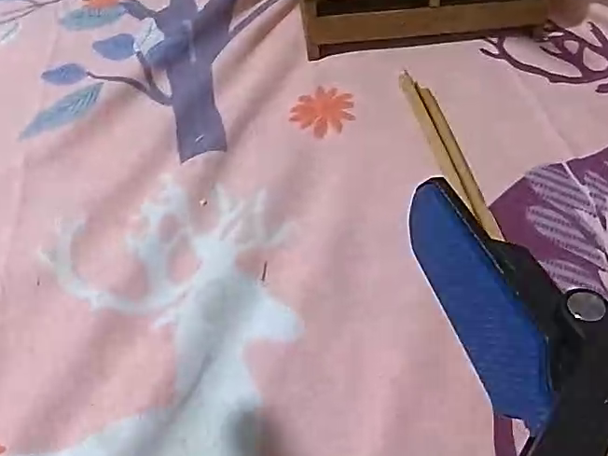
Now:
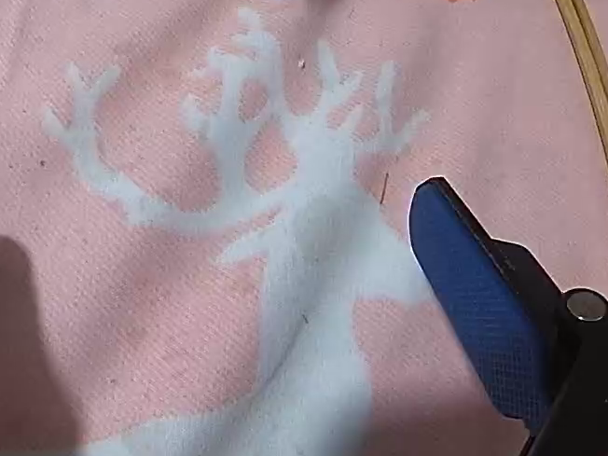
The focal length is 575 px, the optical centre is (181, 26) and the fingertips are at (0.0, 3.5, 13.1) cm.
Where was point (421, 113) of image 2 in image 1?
[290, 219]
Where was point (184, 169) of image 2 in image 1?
[126, 275]
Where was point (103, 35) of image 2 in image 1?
[72, 202]
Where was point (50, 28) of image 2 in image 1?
[38, 201]
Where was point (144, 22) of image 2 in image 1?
[99, 190]
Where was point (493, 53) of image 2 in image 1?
[355, 166]
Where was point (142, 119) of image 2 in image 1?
[100, 249]
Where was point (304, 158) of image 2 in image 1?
[205, 259]
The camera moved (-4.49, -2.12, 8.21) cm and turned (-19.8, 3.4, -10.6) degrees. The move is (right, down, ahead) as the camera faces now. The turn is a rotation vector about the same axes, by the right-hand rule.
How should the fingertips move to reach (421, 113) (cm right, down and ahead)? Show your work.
In image 1: (290, 219)
Lens distortion: large, but it mostly cancels out here
Without the rotation = (290, 219) rotated by (19.8, -3.4, 10.6) degrees = (233, 26)
Shift in x = 233 - 421 = -188 px
Pixels from centre = 233 - 181 = 52 px
Depth = (focal length * move right - pixels from centre * move ahead) / shift = (575 * (-4.49) - 52 * 8.21) / (-188) = (-2581.75 - 426.92) / (-188) = -3008.67 / (-188) = 16.0 cm
Right of the camera ≈ 7.1 cm
Down from the camera ≈ 2.6 cm
From the fingertips = (right, down, depth) - fingertips = (7.1, 2.6, 16.0) - (0.0, 3.5, 13.1) = (7.1, -0.9, 2.9) cm
Would closing now pinch that exact spot? no
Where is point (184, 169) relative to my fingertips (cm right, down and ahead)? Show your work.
In image 1: (126, 275)
Lens distortion: too large to triangulate
Depth ≈ 14.1 cm
Right of the camera = (x - centre x) * depth / focal length = (184 - 181) * 14.1 / 575 = 0.1 cm
Down from the camera = (y - centre y) * depth / focal length = (169 - 26) * 14.1 / 575 = 3.5 cm
From the fingertips = (right, down, depth) - fingertips = (0.1, 3.5, 14.1) - (0.0, 3.5, 13.1) = (0.1, 0.0, 1.0) cm
Would closing now pinch that exact spot? maybe
